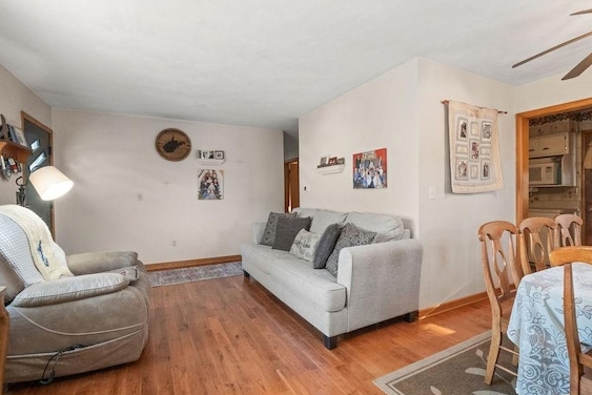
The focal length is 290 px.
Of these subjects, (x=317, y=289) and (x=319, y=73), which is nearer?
(x=317, y=289)

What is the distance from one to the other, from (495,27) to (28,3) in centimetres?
303

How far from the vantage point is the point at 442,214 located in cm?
267

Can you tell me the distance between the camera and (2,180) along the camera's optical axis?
254 cm

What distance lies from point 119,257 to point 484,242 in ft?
9.25

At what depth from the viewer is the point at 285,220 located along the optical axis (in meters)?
3.55

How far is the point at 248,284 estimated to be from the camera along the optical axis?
12.0 ft

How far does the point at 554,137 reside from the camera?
4178mm

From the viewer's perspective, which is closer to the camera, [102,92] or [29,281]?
[29,281]

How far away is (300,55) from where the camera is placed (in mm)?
2419

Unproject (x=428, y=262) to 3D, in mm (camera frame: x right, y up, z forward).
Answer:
(1208, -586, 2602)

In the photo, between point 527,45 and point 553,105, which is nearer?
point 527,45

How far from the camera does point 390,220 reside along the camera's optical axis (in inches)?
100

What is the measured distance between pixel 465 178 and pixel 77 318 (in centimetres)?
324

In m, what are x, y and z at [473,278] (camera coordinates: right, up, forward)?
(1.82, -0.83, 2.93)

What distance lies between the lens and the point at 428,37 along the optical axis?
7.02 ft

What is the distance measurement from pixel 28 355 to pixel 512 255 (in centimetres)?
283

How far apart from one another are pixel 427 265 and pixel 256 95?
2.63m

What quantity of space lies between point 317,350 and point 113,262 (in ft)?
6.21

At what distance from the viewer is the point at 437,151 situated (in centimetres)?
262

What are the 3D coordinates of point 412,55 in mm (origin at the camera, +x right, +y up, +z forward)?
(1002, 1221, 2429)

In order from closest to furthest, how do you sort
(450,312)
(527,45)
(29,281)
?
1. (29,281)
2. (527,45)
3. (450,312)

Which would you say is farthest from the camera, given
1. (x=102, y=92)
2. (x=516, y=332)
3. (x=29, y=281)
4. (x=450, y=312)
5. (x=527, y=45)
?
(x=102, y=92)
